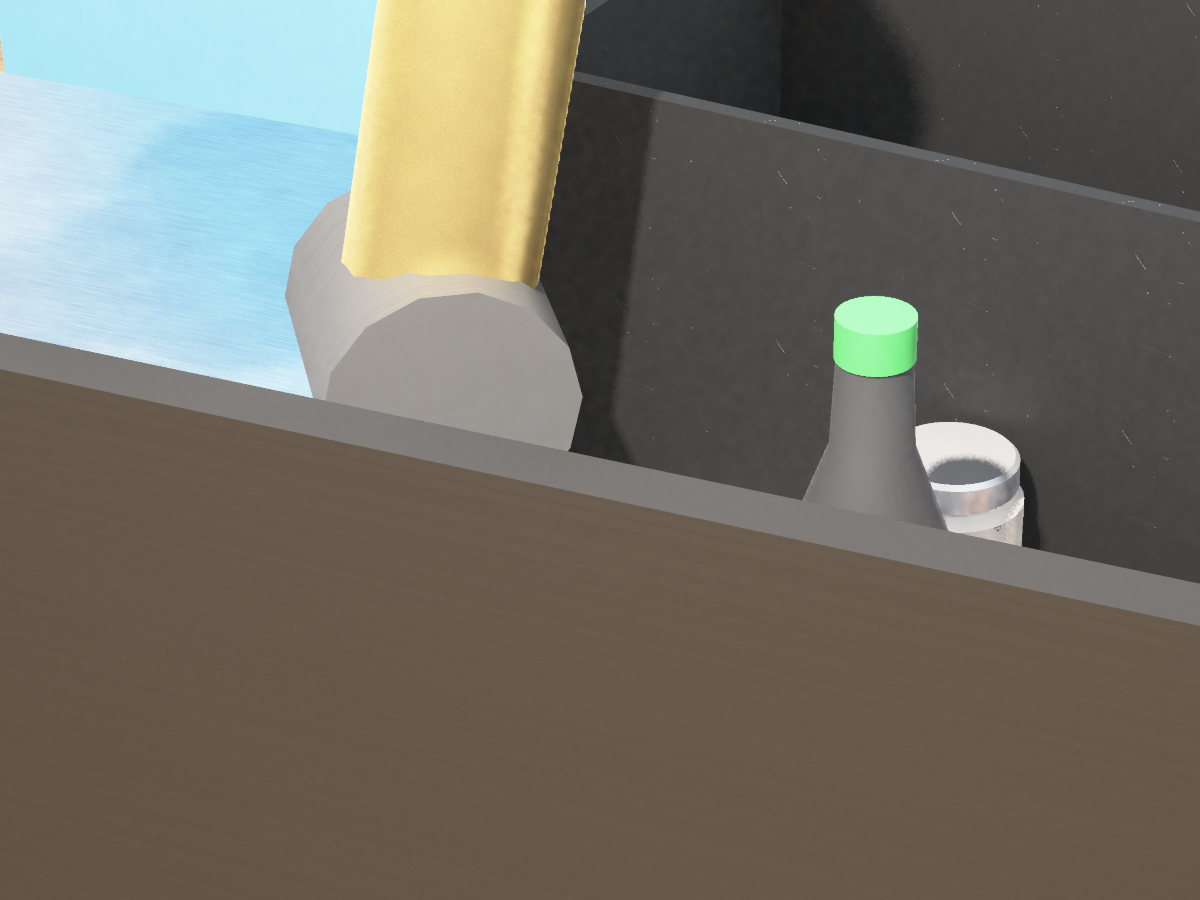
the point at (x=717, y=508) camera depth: 2.9 feet
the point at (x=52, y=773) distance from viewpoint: 3.4 feet
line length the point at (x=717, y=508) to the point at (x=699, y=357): 1.7 feet
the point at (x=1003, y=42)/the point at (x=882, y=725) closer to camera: The point at (x=882, y=725)
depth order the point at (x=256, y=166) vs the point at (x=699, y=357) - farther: The point at (x=256, y=166)
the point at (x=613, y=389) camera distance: 4.7 feet
